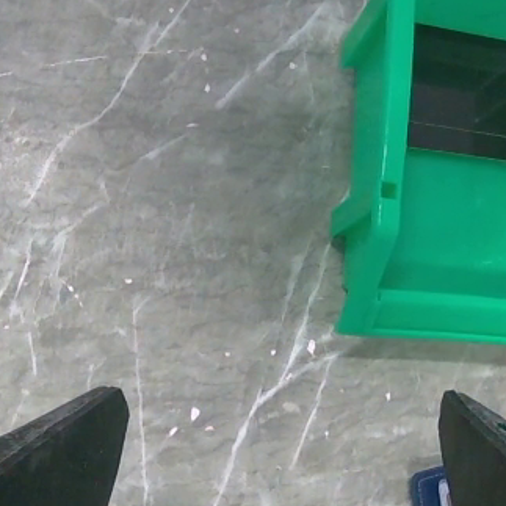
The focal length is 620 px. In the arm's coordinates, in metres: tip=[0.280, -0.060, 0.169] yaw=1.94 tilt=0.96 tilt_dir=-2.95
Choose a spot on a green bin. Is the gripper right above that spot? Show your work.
Green bin: pixel (475, 248)
Going straight down, the gripper lands at: (232, 389)
Error right in the image ≈ 0.132 m
Error up in the image ≈ 0.078 m
Image right, in the arm's axes = (cos(yaw), sin(yaw)) = (cos(1.94), sin(1.94)) = (-0.361, 0.933)
Image up, in the arm's axes = (-sin(yaw), cos(yaw)) = (-0.933, -0.361)
Move = error right × image right + error up × image up = 0.132 × (-0.361, 0.933) + 0.078 × (-0.933, -0.361) = (-0.120, 0.095) m
Goal = tip + move = (0.280, -0.060) + (-0.120, 0.095) = (0.160, 0.035) m
Length of the move = √((-0.120)² + 0.095²) = 0.153 m
Lined up (within 0.02 m)? 0.153 ≥ 0.02, so no
